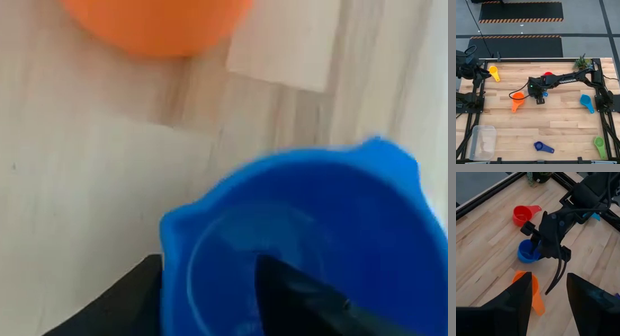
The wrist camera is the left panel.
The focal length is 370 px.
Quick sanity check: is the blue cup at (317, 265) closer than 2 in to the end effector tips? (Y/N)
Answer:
Y
